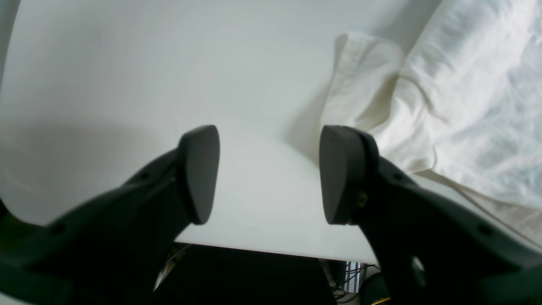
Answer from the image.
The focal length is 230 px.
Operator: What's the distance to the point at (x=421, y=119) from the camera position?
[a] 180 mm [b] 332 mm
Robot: a
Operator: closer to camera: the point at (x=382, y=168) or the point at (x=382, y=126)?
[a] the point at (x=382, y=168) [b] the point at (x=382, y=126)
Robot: a
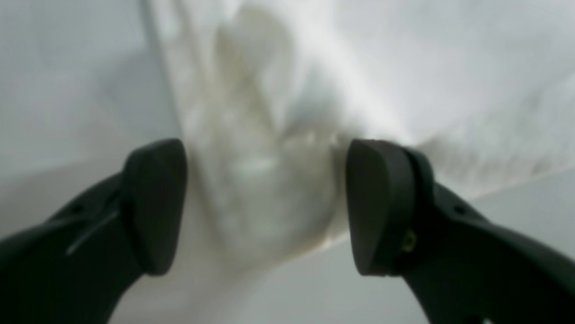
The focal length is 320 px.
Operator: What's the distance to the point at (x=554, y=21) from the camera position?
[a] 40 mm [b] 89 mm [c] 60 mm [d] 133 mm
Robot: d
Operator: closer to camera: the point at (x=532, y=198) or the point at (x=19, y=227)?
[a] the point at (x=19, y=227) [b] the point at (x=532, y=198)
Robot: a
